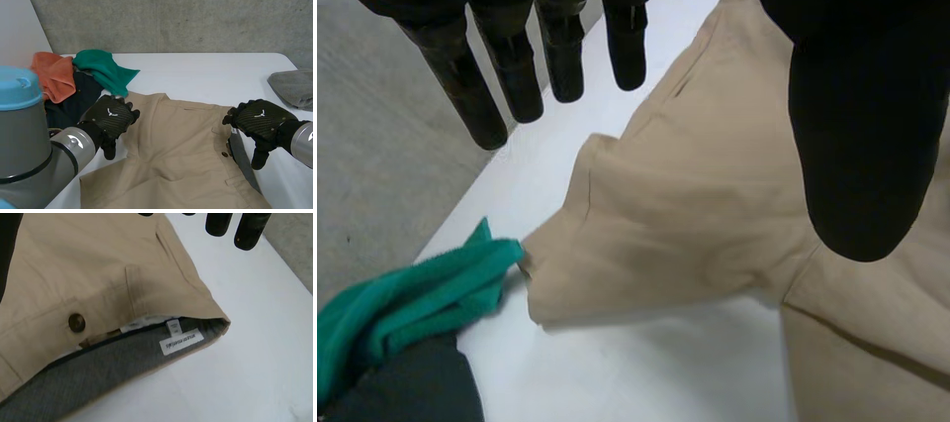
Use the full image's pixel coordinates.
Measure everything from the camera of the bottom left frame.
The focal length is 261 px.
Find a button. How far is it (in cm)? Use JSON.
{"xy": [76, 322], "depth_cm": 23.9}
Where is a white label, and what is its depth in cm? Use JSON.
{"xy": [182, 341], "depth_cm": 31.5}
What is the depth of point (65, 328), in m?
0.230
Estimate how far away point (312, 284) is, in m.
0.637
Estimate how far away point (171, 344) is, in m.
0.303
